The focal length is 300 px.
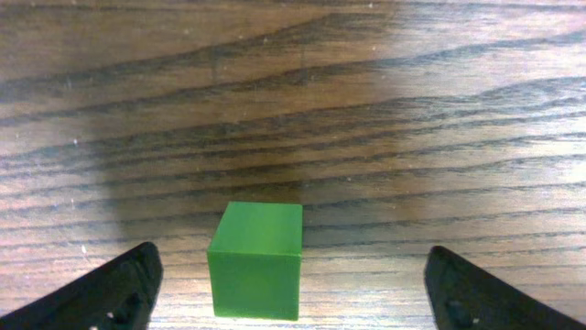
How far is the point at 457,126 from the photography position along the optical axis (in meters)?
0.09

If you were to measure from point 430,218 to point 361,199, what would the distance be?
26 mm

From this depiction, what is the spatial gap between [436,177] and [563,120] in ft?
0.13

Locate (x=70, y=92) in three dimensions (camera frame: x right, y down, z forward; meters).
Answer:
(-0.067, -0.023, 0.091)

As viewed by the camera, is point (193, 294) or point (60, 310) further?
point (193, 294)

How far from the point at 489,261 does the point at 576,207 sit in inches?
1.30

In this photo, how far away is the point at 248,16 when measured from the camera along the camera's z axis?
3.18 inches

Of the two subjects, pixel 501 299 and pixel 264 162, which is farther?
pixel 264 162

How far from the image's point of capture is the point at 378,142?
0.309 ft

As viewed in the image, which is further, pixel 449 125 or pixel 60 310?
pixel 449 125

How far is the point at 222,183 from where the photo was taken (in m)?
0.10

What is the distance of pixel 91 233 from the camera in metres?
0.11

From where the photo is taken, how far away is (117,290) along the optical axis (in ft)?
0.24

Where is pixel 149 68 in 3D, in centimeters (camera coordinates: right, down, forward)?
(-4.2, -2.9, 8.7)

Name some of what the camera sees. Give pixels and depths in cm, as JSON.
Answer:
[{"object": "brown wood-grain desk", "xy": [366, 110], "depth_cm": 9.0}, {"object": "small green cube", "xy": [257, 261], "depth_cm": 8.1}]

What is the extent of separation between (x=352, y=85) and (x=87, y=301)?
3.36 inches

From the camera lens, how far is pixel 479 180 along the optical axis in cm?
9.8

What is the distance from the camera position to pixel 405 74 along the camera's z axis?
0.280 ft
